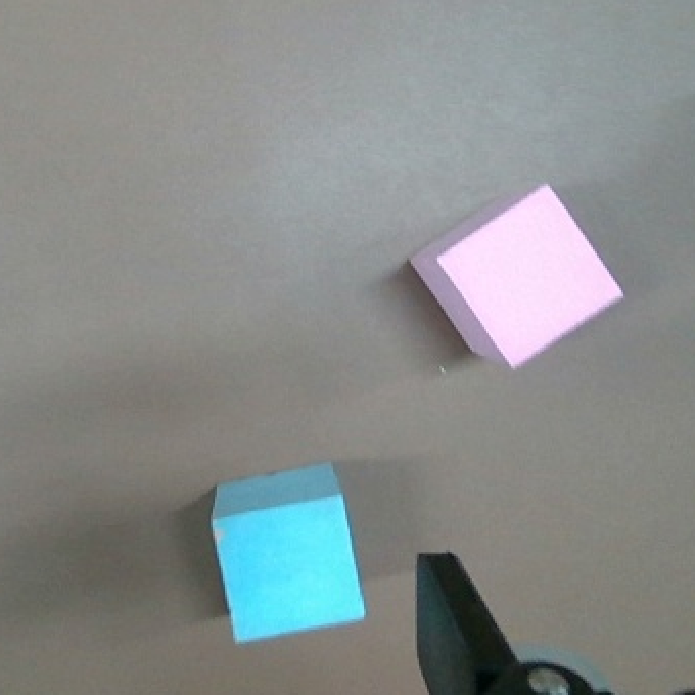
What's the minimum gripper opening that fits around the light blue block at x=281, y=528 (metres)? Answer: I'd put it at 0.060 m.
